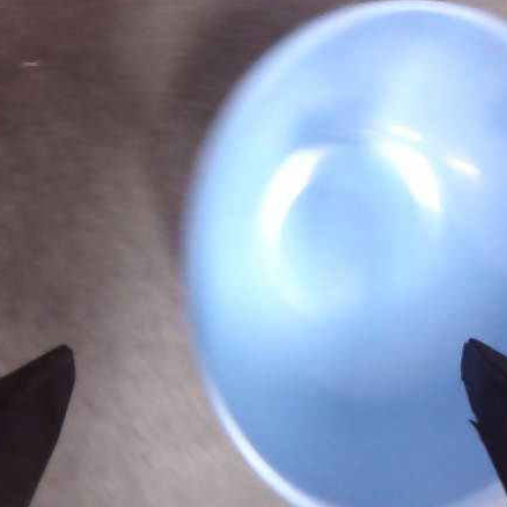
1. gripper axis vs the blue bowl at (401, 254): inside 1 inch?
a: No
b: Yes
a
2. how far do I still have to push forward to be even with the blue bowl at (401, 254)
a: 3.0 inches
b: 0.6 inches
c: 1.4 inches
a
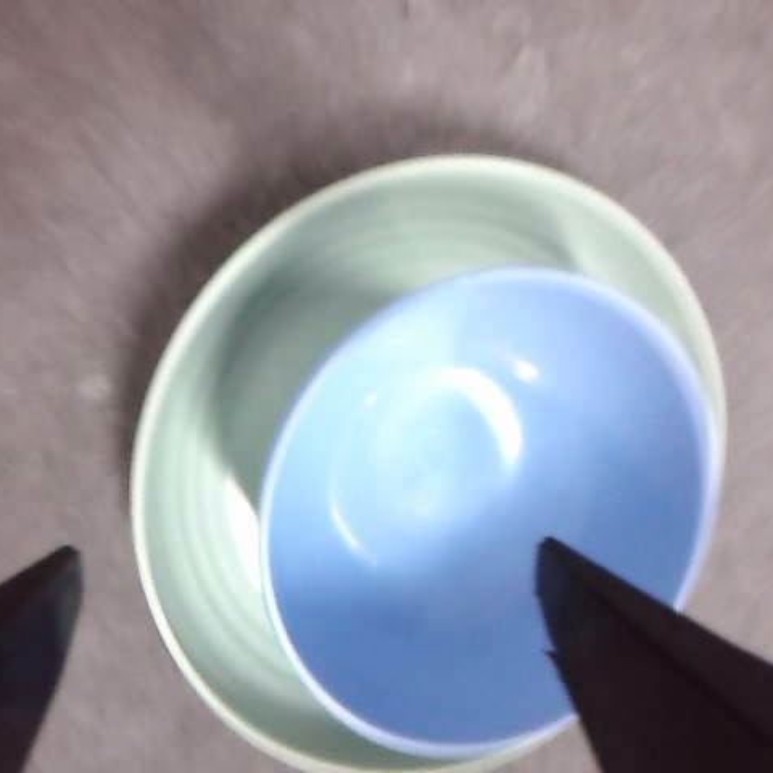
3. gripper axis vs the plate at (219, 435): inside 1 inch?
a: No
b: Yes
a
4. how far do I still have to push forward to be even with the bowl at (485, 500)
a: 1.2 inches
b: 3.0 inches
c: 1.9 inches
d: 4.8 inches
d
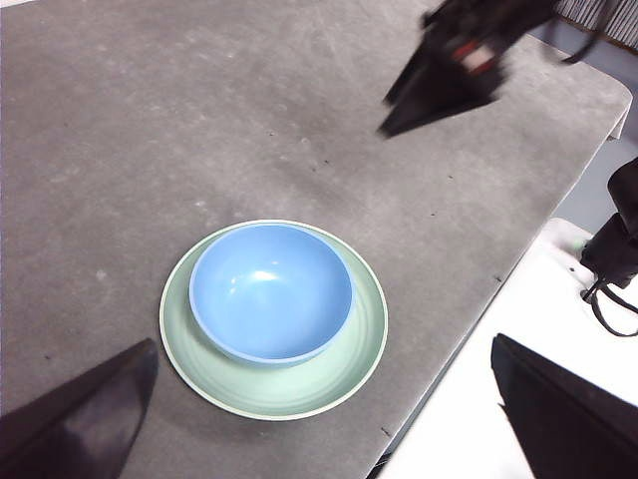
5. how far do I still have to push forward to be even with the bowl at (270, 289)
a: 11.4 inches
b: 8.1 inches
c: 5.8 inches
a
